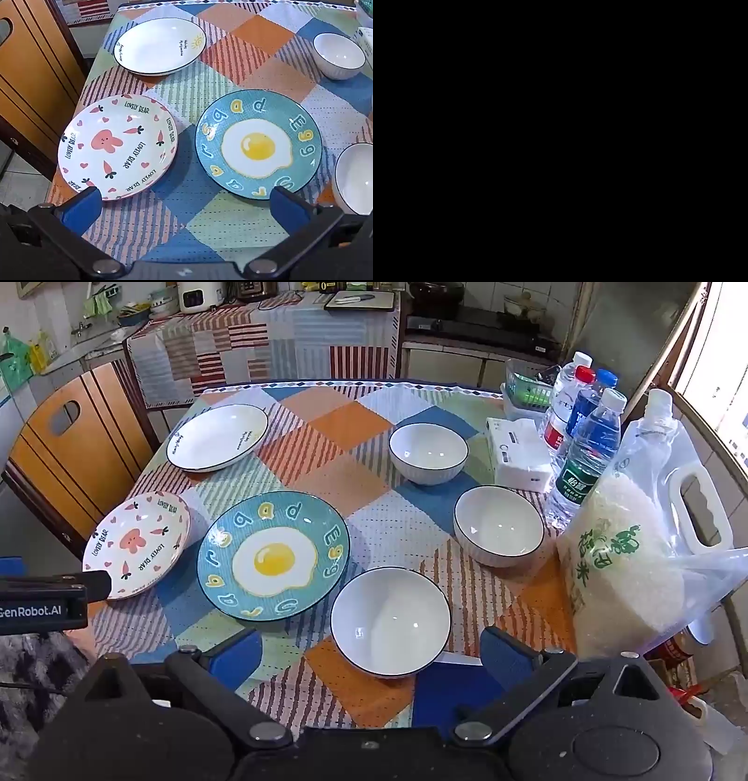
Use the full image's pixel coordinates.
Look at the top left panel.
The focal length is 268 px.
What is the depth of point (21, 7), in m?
0.55
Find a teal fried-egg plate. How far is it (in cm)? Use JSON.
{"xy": [258, 144], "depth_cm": 41.2}
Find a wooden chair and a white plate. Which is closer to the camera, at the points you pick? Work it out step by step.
Wooden chair: pixel (1, 77), depth ≈ 50.7 cm
White plate: pixel (160, 50), depth ≈ 58.5 cm
Depths: 50.7 < 58.5
Closer: wooden chair
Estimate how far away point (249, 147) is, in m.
0.41
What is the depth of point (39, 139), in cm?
62.1
